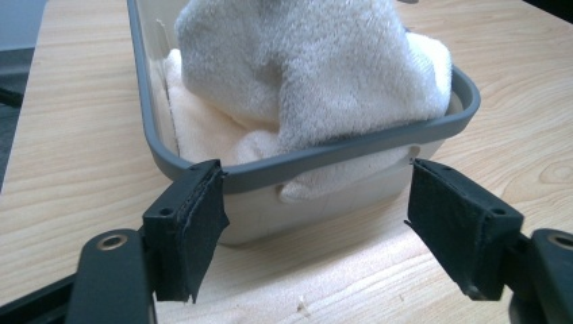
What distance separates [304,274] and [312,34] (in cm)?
14.2

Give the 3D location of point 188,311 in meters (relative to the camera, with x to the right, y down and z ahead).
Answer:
(-0.056, 0.085, 0.167)

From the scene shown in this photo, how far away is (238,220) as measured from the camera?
0.531 feet

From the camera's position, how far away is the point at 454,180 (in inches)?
3.32

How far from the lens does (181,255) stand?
2.68 inches

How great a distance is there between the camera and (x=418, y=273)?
0.632 ft

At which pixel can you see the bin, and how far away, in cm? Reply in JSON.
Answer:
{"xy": [352, 153], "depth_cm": 14.1}

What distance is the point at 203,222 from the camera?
8.0cm

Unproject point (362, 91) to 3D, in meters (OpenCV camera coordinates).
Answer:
(0.032, -0.030, 0.123)

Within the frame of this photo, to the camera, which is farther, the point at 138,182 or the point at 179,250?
the point at 138,182

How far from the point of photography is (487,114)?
0.317 meters

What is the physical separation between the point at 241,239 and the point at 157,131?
0.087 meters

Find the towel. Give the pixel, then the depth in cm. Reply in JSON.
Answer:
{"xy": [304, 74], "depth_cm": 11.7}

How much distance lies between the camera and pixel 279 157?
0.128 m

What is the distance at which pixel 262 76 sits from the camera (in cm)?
14.6

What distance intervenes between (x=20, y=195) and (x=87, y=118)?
8.3 centimetres

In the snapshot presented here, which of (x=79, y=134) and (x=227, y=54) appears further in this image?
(x=79, y=134)

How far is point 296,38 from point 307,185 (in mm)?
70

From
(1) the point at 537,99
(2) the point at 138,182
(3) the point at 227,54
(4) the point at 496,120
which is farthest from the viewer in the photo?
(1) the point at 537,99
